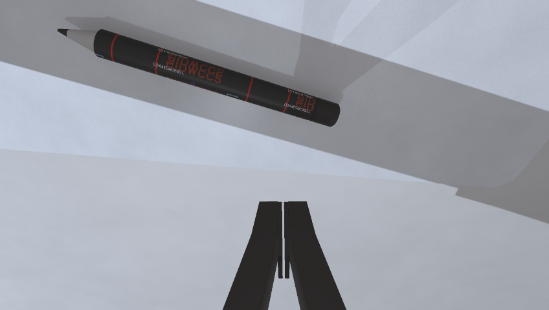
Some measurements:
From the camera's point of view, how much farther is the spot at pixel [373, 259] than the spot at pixel [68, 177]? Give it in millimeters. 48 millimetres
From the camera's point of view, how much farther is the spot at pixel [274, 193] than the spot at pixel [3, 42]? Give it in millimeters. 59 millimetres
From the camera's point of view, how much farther is the spot at pixel [526, 145] than the marker seen at [204, 75]? Give it in millimeters. 31 millimetres
How far is it from the spot at pixel [23, 34] over to the marker seen at [204, 75]? Give it in millimeters. 88 millimetres
Is the spot at pixel [81, 0] more distant from the camera than 210 millimetres? nope
